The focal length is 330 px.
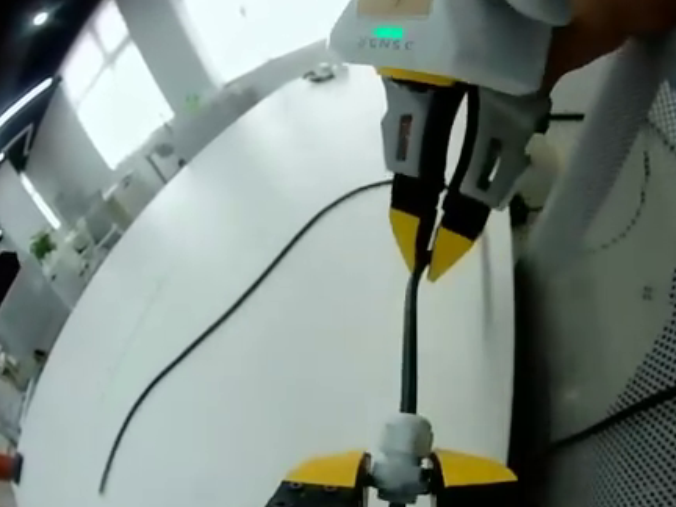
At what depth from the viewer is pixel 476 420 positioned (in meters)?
0.19

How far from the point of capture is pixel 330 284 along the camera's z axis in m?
0.35

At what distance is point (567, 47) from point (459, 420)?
0.23m

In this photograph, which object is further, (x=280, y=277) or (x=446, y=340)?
(x=280, y=277)

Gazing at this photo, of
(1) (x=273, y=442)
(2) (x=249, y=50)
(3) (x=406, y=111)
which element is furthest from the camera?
(2) (x=249, y=50)

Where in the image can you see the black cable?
(409, 338)

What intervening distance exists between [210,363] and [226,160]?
75.9 cm

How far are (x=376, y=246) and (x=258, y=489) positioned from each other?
10.64 inches

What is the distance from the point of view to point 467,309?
259mm

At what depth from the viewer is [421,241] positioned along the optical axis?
0.19 m

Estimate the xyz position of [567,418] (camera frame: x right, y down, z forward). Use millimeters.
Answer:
(147, 105, 158)

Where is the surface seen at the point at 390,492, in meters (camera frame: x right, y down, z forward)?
(0.015, 0.080, 0.090)

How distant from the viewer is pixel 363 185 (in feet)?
1.56

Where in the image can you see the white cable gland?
(404, 438)

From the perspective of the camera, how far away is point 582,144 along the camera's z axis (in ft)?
0.61

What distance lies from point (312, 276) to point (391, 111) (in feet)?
0.78

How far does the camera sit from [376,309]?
11.82 inches

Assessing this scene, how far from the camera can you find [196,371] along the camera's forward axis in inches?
13.61

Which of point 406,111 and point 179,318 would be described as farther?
point 179,318
